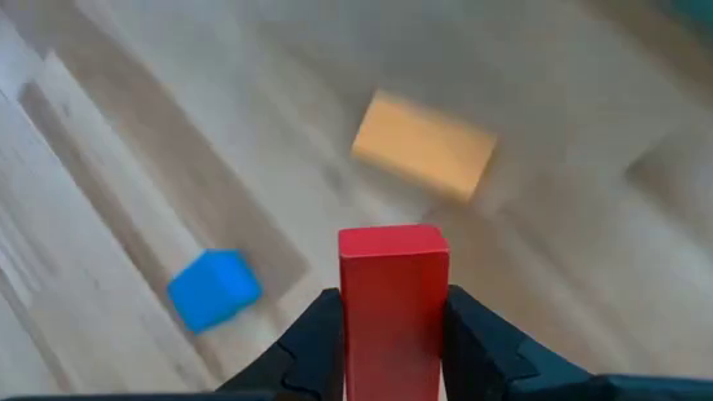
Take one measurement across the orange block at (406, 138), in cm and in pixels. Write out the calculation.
Real size ≈ 6.2 cm
Edge pixels: (362, 119), (484, 172)
Size in the image = sqrt((484 - 362)^2 + (172 - 119)^2) = 133 px
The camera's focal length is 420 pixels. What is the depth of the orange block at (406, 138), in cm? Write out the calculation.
Distance = focal length * real size / size in the image = 420 * 6.2 / 133 = 19.6 cm
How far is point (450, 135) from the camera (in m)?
0.191
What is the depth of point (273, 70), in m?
0.232
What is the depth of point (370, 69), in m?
0.217
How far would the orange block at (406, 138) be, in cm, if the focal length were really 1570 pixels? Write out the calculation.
Distance = focal length * real size / size in the image = 1570 * 6.2 / 133 = 73.2 cm
